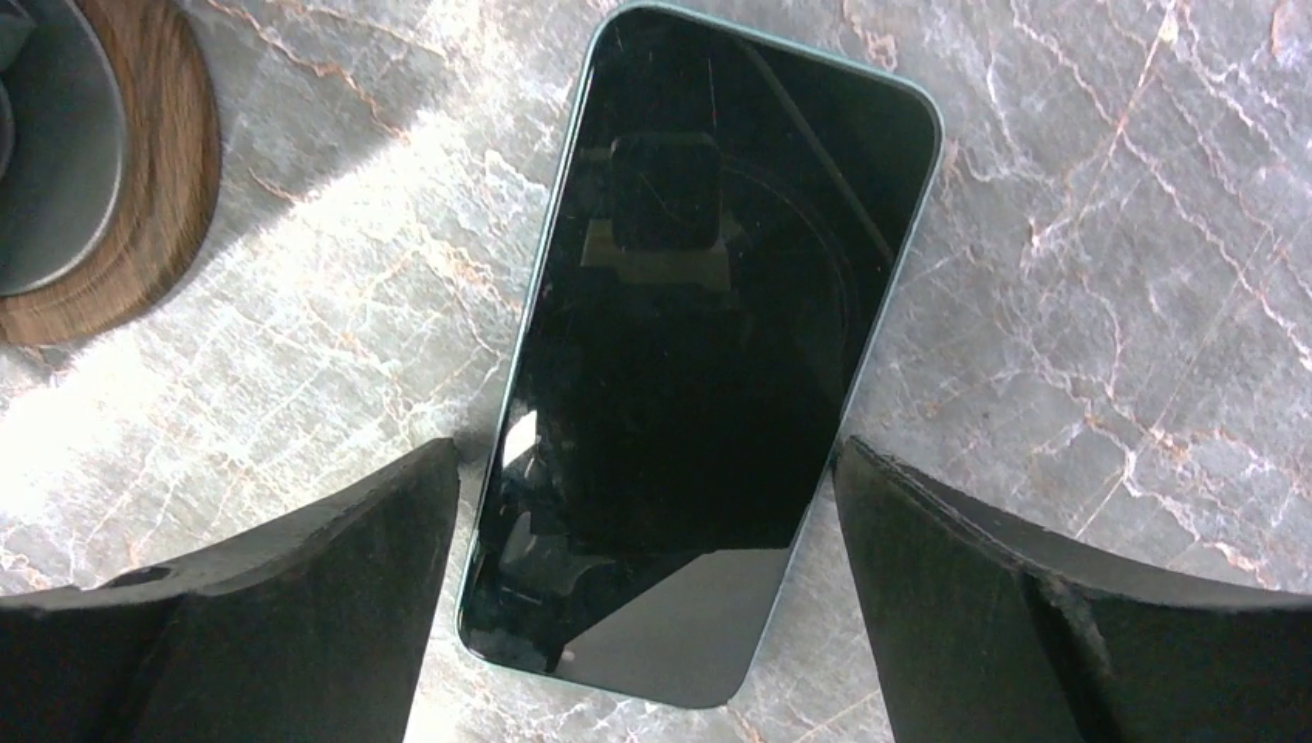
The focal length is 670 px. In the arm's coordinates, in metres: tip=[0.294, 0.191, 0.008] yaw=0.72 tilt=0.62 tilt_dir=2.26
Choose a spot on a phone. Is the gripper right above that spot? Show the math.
Phone: at (749, 166)
Going straight down, the gripper lands at: (645, 448)
Offset right in the picture ≈ 0.020 m
Offset up in the picture ≈ 0.059 m
Picture right, in the arm's axes = (cos(yaw), sin(yaw)) = (cos(0.72), sin(0.72)) = (0.752, 0.659)
Picture up, in the arm's axes = (-sin(yaw), cos(yaw)) = (-0.659, 0.752)
Move = offset right × picture right + offset up × picture up = 0.020 × (0.752, 0.659) + 0.059 × (-0.659, 0.752) = (-0.024, 0.058) m
Target = tip + move = (0.294, 0.191) + (-0.024, 0.058) = (0.270, 0.249) m
Length of the move = √((-0.024)² + 0.058²) = 0.063 m
Lined up (within 0.02 m)? 0.063 ≥ 0.02, so no
